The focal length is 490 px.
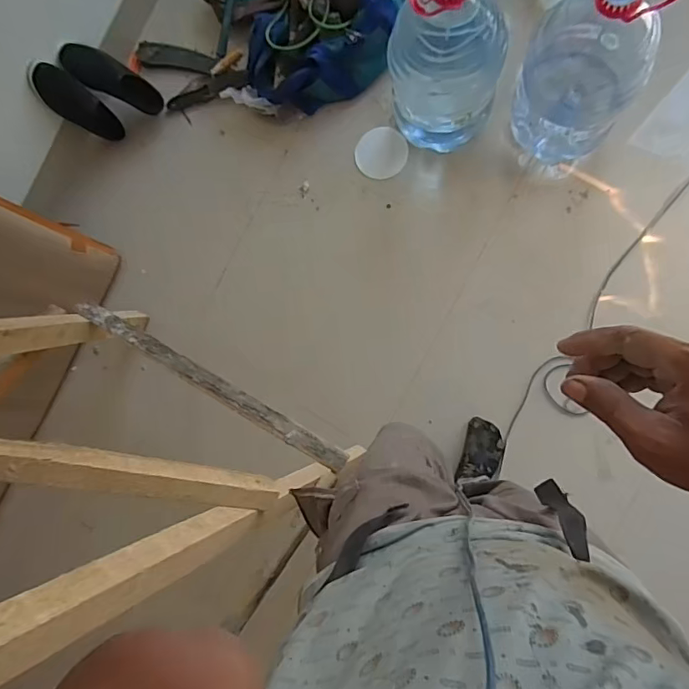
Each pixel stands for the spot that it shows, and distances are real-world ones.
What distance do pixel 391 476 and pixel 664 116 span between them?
54.81 inches

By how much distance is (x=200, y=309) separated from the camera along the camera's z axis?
1397mm

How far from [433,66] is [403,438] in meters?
0.773

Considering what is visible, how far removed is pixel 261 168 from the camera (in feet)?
4.545

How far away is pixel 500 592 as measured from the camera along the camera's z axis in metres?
0.297

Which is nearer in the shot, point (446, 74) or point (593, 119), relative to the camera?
point (446, 74)

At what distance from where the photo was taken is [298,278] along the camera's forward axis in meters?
1.387

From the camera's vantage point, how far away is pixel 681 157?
1.331m

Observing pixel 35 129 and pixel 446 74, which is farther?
pixel 35 129

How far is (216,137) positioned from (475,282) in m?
0.820

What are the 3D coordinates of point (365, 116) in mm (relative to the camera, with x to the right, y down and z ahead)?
(57, -606, 1339)

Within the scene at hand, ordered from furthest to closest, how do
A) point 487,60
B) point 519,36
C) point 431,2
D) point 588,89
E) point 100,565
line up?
1. point 519,36
2. point 588,89
3. point 487,60
4. point 431,2
5. point 100,565

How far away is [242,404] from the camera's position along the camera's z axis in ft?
3.452

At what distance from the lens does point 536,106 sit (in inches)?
49.64

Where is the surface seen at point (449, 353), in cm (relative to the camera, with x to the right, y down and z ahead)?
(27.0, 2.4, 127.1)

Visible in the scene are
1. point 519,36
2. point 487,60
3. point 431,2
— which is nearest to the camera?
point 431,2

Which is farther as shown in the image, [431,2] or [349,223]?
[349,223]

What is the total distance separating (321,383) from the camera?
1.358 m

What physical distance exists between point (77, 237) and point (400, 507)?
45.54 inches

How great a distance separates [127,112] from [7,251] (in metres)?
0.565

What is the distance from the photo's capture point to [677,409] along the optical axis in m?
0.283

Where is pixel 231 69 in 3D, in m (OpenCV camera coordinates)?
(-0.319, -0.771, 1.415)

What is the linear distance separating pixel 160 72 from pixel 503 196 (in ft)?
3.347
